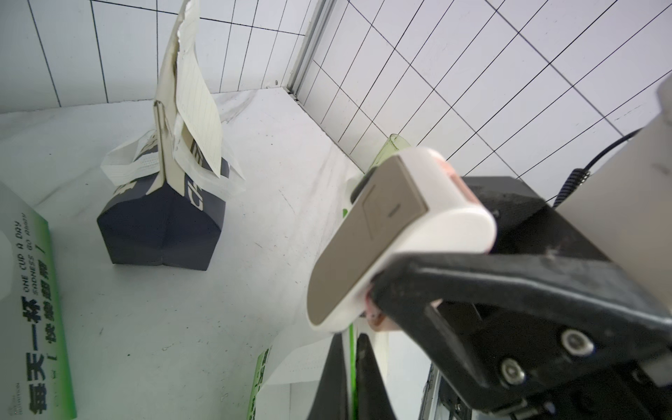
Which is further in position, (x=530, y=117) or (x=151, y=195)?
(x=530, y=117)

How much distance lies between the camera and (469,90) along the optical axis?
0.547 m

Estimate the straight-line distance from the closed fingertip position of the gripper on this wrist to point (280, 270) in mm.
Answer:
316

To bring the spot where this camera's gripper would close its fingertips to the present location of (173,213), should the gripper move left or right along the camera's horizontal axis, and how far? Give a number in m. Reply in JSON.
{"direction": "left", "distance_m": 0.161}

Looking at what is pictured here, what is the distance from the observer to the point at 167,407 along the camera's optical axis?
0.242 m

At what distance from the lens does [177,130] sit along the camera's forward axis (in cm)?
17.3

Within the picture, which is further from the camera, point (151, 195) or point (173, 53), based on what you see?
point (151, 195)

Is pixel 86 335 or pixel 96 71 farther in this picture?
pixel 96 71

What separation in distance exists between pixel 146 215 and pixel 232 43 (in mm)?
440

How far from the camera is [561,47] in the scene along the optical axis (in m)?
0.449

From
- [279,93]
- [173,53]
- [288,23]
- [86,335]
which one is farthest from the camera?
[279,93]

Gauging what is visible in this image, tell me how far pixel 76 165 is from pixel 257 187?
234mm

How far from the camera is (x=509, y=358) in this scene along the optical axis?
0.279ft

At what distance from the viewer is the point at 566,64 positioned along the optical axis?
455 mm

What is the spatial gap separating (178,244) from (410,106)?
58.4 centimetres

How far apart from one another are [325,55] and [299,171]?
366 mm

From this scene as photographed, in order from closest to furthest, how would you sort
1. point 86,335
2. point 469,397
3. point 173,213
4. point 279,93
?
point 469,397, point 173,213, point 86,335, point 279,93

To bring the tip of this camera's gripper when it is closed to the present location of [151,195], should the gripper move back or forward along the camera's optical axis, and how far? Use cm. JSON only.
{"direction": "forward", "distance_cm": 10.2}

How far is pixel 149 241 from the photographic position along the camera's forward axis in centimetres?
24.9

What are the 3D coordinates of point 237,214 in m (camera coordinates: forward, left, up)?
(0.400, 0.187, -0.006)

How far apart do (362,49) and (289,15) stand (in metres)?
0.192

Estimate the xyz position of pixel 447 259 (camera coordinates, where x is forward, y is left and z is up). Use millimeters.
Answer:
(60, -25, -12)

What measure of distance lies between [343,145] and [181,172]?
2.000 feet

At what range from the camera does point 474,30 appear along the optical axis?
50.1 cm

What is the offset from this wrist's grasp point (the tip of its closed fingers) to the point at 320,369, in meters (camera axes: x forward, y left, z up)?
(0.136, 0.027, -0.094)

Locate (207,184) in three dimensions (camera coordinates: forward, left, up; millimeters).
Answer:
(238, 142, 25)

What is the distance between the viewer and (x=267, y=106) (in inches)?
23.91
